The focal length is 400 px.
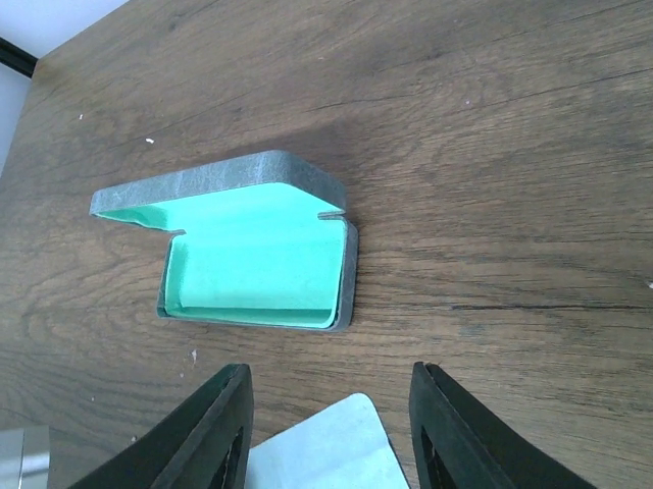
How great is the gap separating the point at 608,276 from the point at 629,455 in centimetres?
7.0

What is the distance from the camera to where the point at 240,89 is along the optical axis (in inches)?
13.59

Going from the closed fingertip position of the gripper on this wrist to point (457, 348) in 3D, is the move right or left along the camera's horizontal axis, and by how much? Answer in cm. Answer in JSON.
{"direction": "right", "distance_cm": 6.4}

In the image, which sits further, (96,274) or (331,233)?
(96,274)

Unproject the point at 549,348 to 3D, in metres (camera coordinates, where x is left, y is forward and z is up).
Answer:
(-0.100, 0.175, -0.046)

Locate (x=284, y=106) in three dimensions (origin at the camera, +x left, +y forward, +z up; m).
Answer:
(0.031, 0.309, 0.108)

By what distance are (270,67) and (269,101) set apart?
3.4cm

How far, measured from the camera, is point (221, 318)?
266 mm

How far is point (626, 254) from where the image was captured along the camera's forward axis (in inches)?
6.64

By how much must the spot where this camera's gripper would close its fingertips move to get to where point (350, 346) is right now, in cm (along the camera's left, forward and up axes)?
(-1.3, 13.2, -2.4)

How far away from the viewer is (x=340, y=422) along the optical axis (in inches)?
8.59

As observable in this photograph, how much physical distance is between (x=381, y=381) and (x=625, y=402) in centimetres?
10.6

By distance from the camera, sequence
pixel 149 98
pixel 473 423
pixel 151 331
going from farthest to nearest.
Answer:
1. pixel 149 98
2. pixel 151 331
3. pixel 473 423

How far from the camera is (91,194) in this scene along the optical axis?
441 millimetres

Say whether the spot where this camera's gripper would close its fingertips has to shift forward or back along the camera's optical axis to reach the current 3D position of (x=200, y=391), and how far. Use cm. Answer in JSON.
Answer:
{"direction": "back", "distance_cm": 1.8}

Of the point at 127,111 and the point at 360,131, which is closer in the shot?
the point at 360,131

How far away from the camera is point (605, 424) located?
0.519 ft

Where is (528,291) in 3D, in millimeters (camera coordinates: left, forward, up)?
(-95, 186, -22)

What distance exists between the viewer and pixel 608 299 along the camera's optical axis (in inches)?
6.62

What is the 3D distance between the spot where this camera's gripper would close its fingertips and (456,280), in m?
0.129

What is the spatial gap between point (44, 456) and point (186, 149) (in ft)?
0.875

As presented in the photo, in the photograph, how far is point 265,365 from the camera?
10.01 inches

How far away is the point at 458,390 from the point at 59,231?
509mm

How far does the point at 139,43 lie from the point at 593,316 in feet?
1.757

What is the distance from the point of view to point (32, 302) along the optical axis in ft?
1.475

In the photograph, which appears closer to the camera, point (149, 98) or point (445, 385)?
point (445, 385)

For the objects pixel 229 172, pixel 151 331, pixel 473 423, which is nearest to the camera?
pixel 473 423
